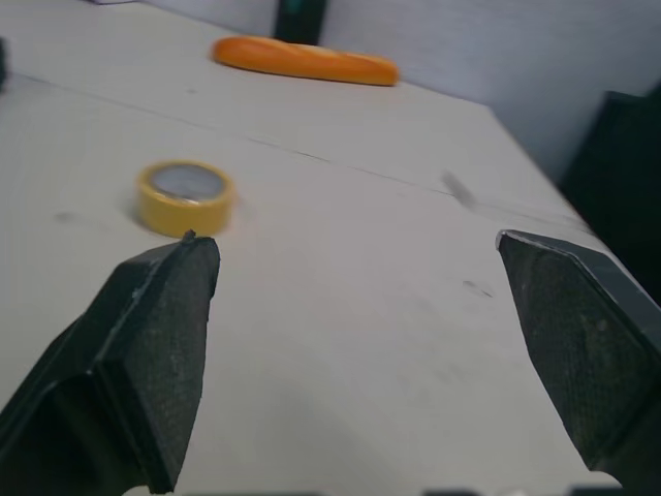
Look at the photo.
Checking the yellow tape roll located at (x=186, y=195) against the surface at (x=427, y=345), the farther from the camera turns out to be the yellow tape roll located at (x=186, y=195).
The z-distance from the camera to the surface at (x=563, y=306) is 72 mm.
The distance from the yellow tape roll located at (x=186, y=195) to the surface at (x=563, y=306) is 178 mm.
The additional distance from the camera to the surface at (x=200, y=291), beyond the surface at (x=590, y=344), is 21 mm.
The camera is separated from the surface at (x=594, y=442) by 64 mm.
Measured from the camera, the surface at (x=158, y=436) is 62 mm away.
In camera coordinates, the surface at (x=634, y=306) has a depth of 61 mm.
